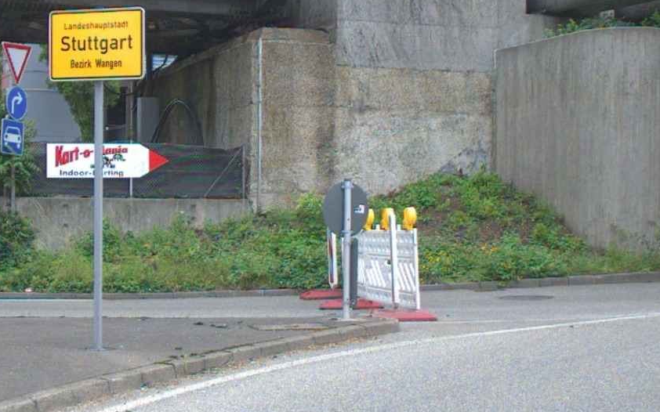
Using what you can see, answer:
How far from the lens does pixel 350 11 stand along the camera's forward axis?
25.9 metres

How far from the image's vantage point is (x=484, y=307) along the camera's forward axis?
682 inches

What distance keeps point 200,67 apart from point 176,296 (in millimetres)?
8791

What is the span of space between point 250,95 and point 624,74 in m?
7.08

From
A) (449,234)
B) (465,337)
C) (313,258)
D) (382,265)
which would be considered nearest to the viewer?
(465,337)

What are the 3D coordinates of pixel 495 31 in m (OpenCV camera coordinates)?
(3.44, -3.50, 27.16)

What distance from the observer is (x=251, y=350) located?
1174cm

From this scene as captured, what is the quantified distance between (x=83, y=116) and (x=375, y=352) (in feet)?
151

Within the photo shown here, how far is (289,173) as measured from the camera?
25.4m

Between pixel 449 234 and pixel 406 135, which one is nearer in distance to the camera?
pixel 449 234

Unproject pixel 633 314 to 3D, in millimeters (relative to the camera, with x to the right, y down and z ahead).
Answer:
(3702, 1271, 16049)

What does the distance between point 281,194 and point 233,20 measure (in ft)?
15.6

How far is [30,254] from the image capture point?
2287 cm

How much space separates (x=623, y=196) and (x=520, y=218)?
74.8 inches

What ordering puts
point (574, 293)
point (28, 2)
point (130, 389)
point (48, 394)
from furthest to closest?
point (28, 2) > point (574, 293) > point (130, 389) > point (48, 394)

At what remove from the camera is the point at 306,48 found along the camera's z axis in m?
25.5

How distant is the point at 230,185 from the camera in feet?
82.0

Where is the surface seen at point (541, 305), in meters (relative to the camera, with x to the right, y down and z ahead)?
(2.86, 1.30, 17.68)

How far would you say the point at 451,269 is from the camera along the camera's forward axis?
71.5 feet

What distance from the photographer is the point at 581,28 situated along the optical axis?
2589 cm

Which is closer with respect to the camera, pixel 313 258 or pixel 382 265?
pixel 382 265

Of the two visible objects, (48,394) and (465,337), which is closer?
(48,394)

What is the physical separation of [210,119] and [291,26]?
8.88ft
